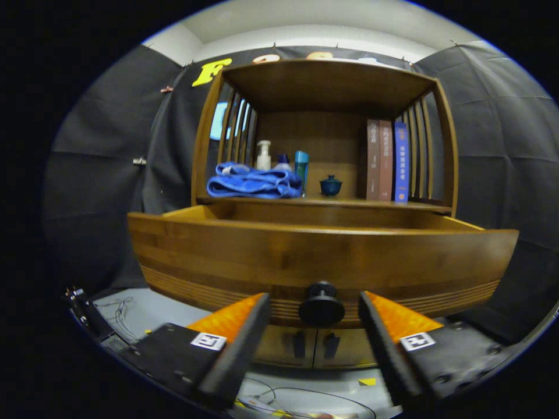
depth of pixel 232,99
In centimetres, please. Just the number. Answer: 44.6
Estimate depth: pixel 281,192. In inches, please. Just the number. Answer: 13.1
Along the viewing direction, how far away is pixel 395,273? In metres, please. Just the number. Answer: 0.150
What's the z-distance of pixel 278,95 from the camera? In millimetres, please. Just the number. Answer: 510
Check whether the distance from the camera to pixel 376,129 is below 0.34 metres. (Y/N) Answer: N.
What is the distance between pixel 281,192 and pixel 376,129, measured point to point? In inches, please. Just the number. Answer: 14.2
